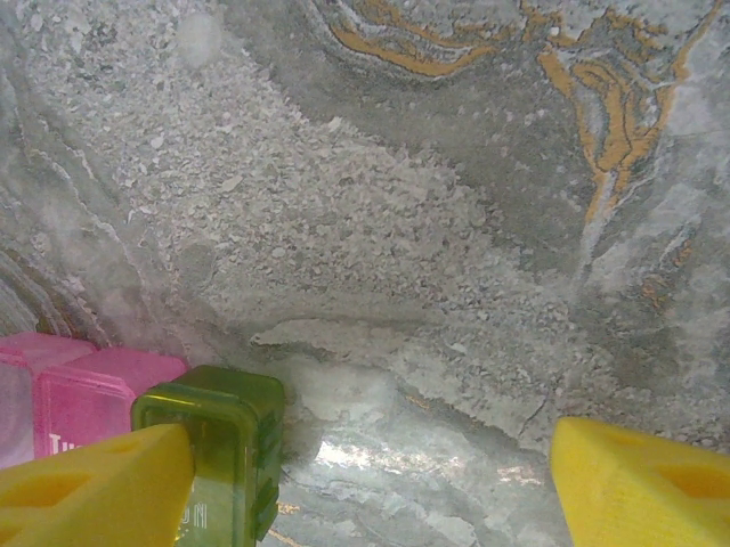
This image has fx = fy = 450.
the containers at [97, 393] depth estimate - 0.10 metres
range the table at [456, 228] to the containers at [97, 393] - 0.09 metres
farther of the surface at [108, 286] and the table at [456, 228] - the surface at [108, 286]
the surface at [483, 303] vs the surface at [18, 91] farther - the surface at [18, 91]
